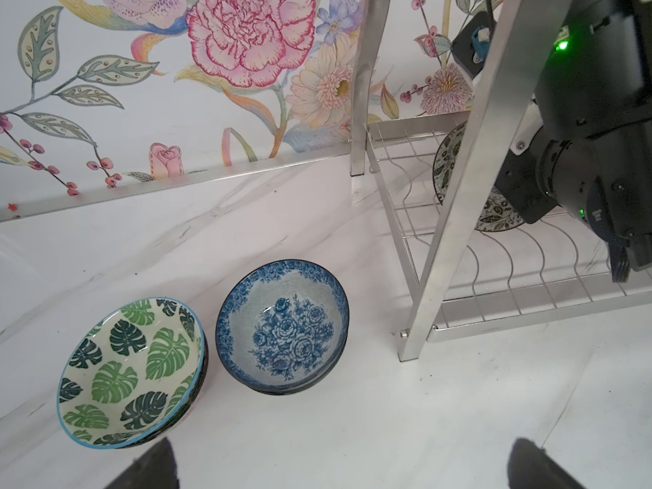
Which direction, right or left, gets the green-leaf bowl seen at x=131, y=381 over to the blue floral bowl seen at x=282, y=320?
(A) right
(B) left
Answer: A
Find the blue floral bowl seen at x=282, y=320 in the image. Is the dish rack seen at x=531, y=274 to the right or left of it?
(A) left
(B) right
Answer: B
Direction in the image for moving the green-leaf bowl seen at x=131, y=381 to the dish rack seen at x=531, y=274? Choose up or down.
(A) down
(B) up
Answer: B
